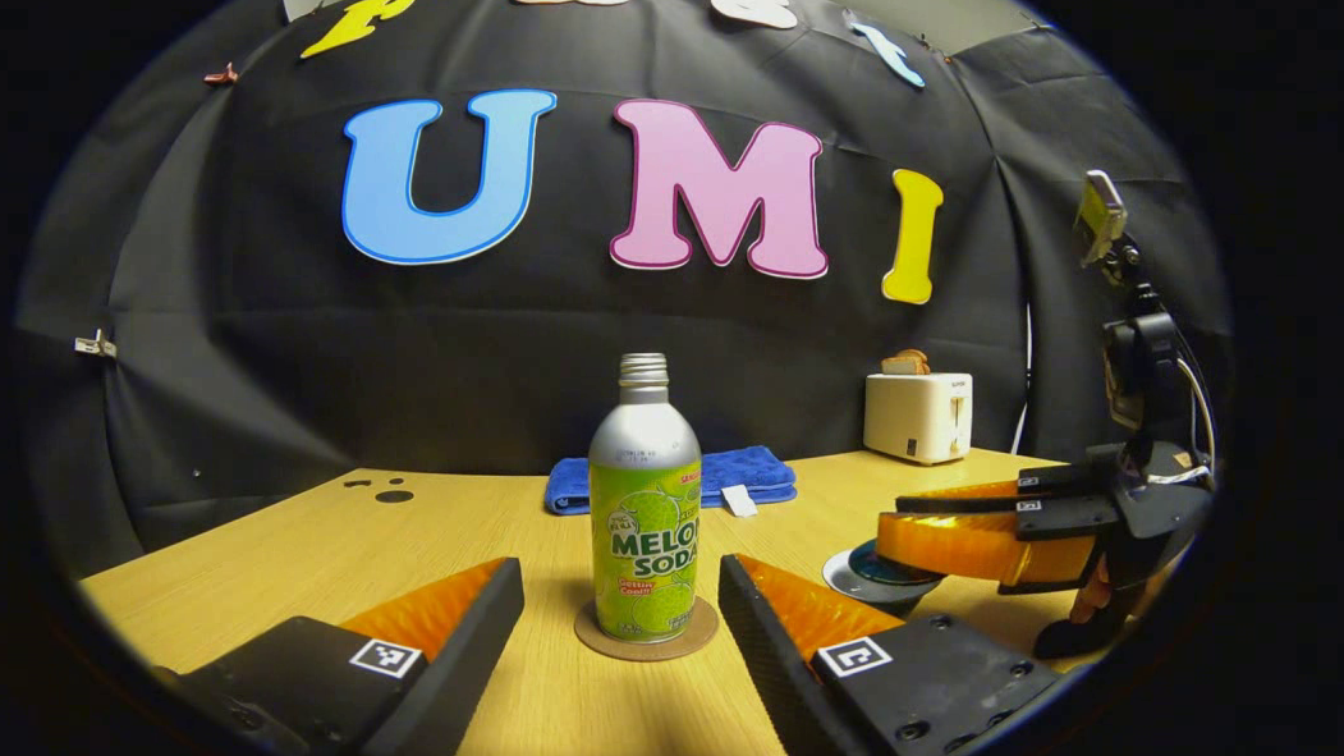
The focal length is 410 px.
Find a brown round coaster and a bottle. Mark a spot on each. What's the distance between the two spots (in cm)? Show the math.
Brown round coaster: pixel (703, 618), depth ≈ 20.2 cm
Bottle: pixel (647, 448), depth ≈ 18.2 cm
Difference across the image ≈ 13.4 cm
Depth difference = 20.2 - 18.2 = 2.0 cm
Distance = sqrt(difference across the image^2 + depth difference^2) = sqrt(13.4^2 + 2.0^2) = 13.5 cm
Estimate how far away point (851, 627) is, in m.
0.07
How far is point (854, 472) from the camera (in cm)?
48.1
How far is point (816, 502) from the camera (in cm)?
40.2
